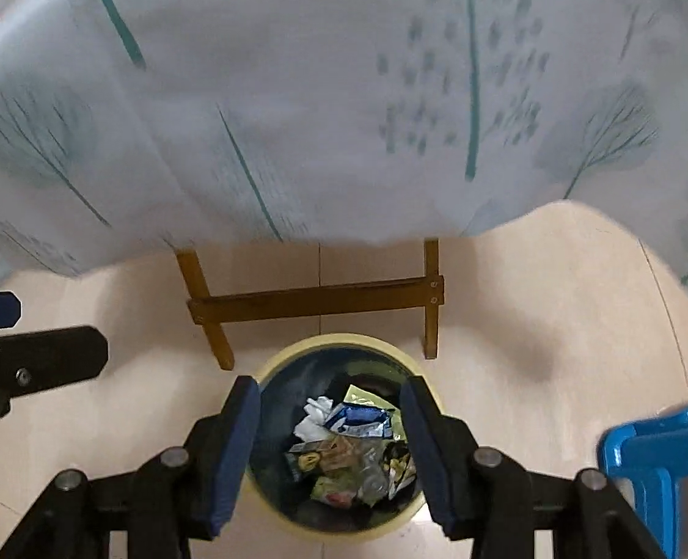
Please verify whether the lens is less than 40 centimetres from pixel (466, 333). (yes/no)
no
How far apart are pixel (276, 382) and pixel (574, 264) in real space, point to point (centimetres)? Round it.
65 centimetres
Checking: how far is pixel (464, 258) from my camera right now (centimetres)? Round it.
74 centimetres
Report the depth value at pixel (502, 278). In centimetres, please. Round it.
70 centimetres
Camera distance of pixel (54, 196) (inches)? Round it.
7 inches
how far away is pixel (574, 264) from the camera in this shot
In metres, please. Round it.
0.69 metres
